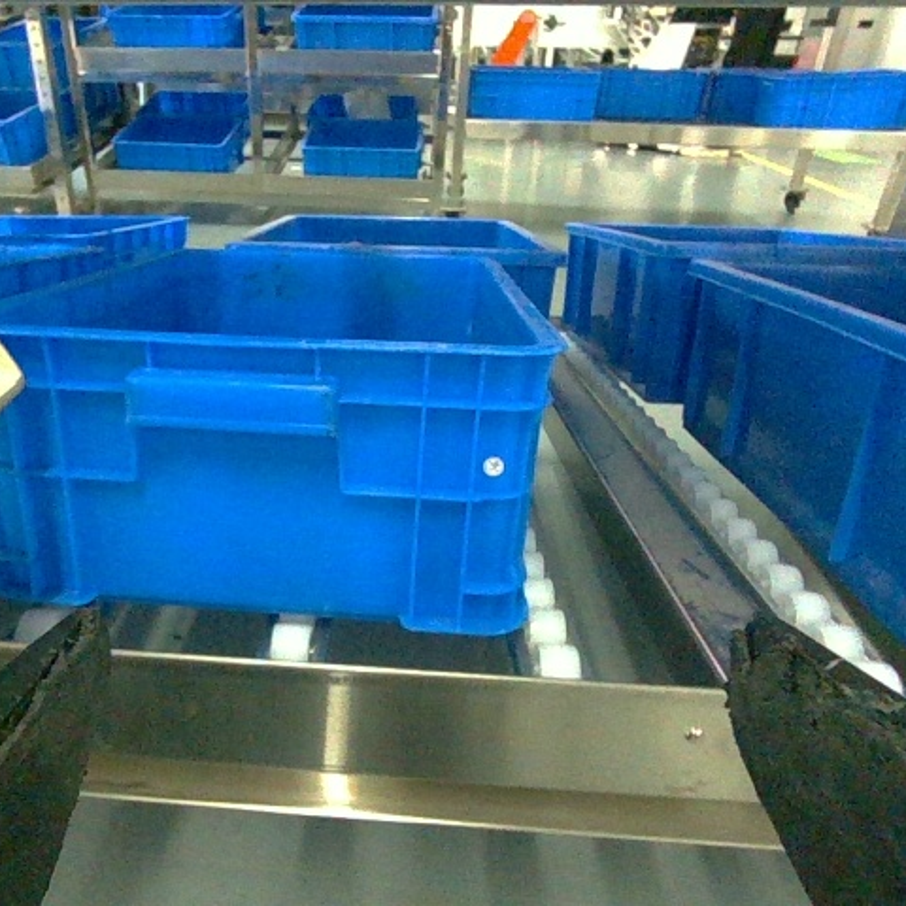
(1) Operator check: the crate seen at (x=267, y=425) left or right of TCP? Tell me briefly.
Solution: Left, that's it.
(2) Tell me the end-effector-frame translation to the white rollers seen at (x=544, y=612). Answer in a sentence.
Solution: Move the gripper 10.6 centimetres to the right, 22.8 centimetres down and 27.1 centimetres forward.
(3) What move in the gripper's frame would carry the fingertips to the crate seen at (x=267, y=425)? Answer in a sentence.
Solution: In the end effector's own frame, reaching the crate seen at (x=267, y=425) takes a move of 5.0 centimetres to the left, 9.4 centimetres down and 24.9 centimetres forward.
